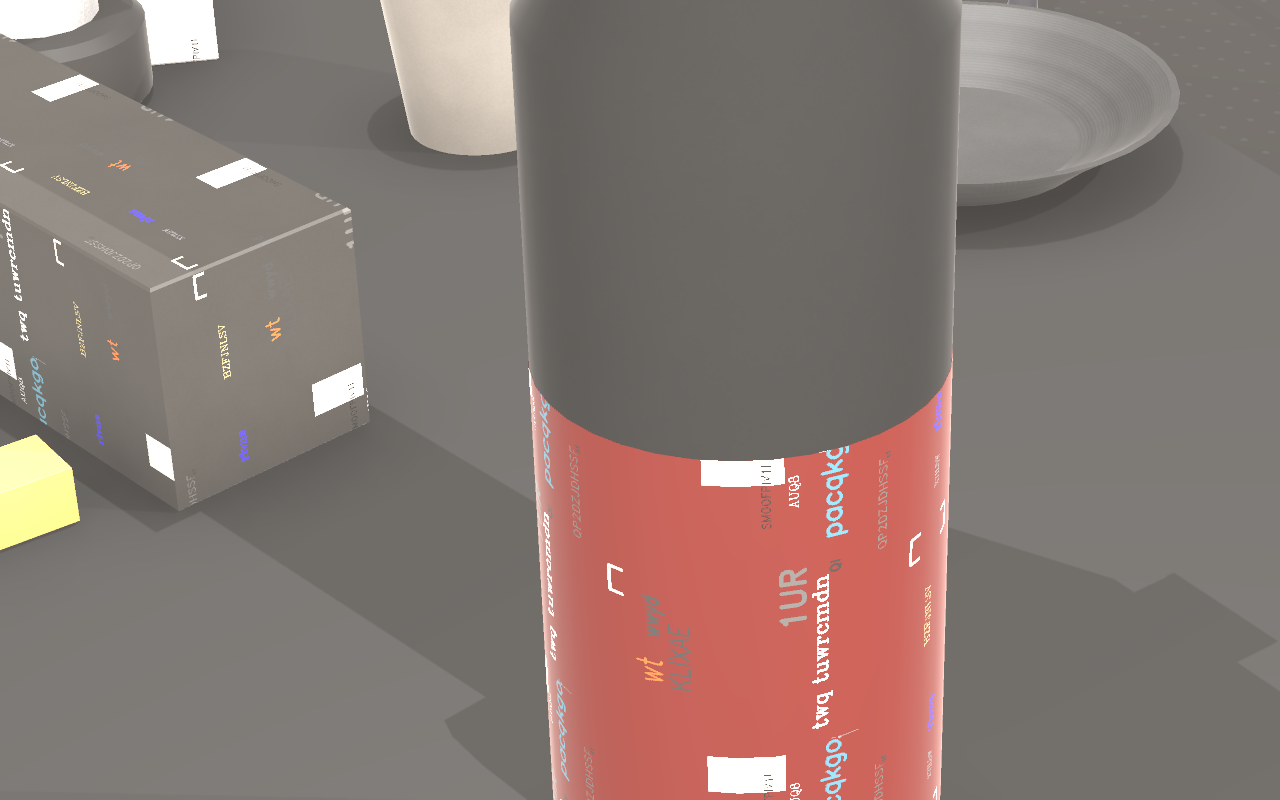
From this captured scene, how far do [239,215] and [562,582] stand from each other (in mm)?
276

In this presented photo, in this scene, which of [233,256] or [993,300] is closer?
[233,256]

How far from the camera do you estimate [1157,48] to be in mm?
2801

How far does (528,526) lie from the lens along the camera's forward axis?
0.832m

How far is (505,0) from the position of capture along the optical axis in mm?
1009

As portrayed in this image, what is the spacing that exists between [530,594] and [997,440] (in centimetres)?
15.7

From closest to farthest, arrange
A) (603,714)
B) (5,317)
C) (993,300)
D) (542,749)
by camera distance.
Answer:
1. (603,714)
2. (542,749)
3. (5,317)
4. (993,300)

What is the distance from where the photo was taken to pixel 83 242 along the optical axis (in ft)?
2.732

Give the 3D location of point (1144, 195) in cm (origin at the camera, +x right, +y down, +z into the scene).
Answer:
(17.5, -7.1, 100.2)

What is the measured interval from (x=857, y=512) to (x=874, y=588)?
0.067ft

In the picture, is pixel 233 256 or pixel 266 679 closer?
pixel 266 679

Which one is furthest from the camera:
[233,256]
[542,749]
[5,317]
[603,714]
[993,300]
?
[993,300]

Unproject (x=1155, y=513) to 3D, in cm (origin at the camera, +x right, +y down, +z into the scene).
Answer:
(14.7, 3.2, 82.7)

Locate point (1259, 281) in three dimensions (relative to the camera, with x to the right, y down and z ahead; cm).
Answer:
(20.3, -3.9, 94.6)

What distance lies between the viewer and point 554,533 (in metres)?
0.601

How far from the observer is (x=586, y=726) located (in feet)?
2.023

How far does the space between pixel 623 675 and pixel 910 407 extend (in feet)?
0.274

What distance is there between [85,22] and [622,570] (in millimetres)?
555

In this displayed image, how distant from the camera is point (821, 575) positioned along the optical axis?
580 millimetres

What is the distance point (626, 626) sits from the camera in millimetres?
593

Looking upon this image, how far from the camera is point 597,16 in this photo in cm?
53.3

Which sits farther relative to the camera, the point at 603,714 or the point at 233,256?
the point at 233,256

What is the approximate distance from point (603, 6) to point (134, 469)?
36.4 centimetres
